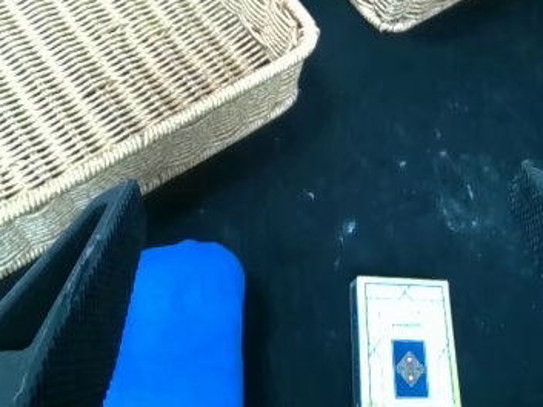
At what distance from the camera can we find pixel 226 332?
0.26 m

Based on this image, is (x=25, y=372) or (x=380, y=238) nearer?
(x=25, y=372)

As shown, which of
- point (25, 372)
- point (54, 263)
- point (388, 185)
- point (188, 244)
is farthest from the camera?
point (388, 185)

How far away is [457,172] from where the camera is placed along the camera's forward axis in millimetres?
367

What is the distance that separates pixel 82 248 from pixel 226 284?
170mm

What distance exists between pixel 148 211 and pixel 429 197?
0.646 ft

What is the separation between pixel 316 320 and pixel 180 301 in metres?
0.10

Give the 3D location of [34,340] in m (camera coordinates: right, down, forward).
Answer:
(-0.037, 0.021, 0.078)

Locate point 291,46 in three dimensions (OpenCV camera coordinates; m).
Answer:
(0.014, -0.105, 0.334)

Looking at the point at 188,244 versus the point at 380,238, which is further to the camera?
the point at 380,238

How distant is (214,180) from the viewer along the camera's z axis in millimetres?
339

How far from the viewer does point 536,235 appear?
10.9 centimetres

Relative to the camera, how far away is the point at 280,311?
1.016ft

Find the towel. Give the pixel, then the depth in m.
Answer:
(174, 346), 0.247 m

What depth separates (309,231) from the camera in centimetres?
33.3

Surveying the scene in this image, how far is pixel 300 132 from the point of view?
0.36m

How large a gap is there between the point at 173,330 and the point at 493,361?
206 millimetres

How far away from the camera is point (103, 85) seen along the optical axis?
352mm
